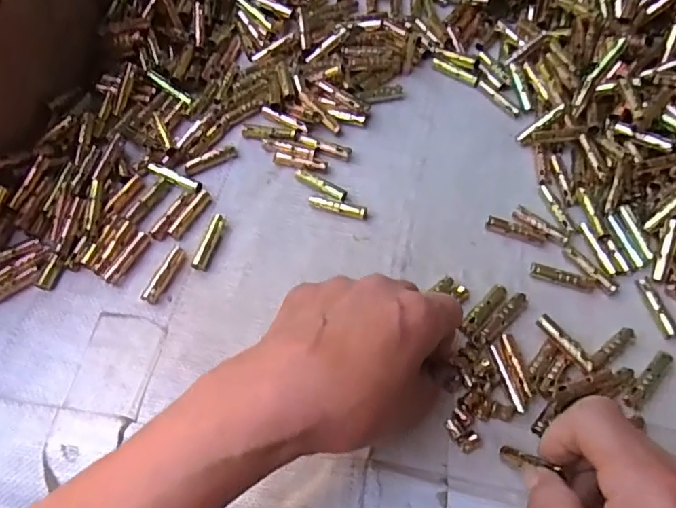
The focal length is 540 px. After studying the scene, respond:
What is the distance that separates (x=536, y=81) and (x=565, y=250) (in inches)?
5.59

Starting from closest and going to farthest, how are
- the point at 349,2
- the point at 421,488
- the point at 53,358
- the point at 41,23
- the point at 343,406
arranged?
the point at 343,406 < the point at 421,488 < the point at 53,358 < the point at 41,23 < the point at 349,2

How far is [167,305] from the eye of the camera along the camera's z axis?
33.6cm

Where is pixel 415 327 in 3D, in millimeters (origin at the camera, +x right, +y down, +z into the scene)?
(35, 33, 247)

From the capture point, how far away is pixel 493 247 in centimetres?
35.8

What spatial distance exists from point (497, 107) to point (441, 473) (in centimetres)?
27.1

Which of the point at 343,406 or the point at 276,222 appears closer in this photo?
the point at 343,406

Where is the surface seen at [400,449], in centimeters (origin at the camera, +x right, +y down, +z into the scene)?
(3.4, 10.6, 29.3)

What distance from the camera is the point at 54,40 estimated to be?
1.217 feet

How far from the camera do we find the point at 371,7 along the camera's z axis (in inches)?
18.66

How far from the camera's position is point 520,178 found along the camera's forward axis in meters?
0.39

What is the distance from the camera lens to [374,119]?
41.7cm

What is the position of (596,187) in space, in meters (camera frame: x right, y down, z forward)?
(0.178, -0.046, 0.373)

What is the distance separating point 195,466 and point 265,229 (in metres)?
0.20

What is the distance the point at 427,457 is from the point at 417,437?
0.038ft

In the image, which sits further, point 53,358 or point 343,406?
point 53,358

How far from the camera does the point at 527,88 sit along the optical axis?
415mm

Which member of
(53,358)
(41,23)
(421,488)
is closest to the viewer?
(421,488)

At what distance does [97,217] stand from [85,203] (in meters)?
0.01

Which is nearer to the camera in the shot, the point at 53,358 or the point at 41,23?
the point at 53,358

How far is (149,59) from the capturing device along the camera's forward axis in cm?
42.3

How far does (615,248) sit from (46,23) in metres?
0.40

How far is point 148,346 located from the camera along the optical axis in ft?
1.05
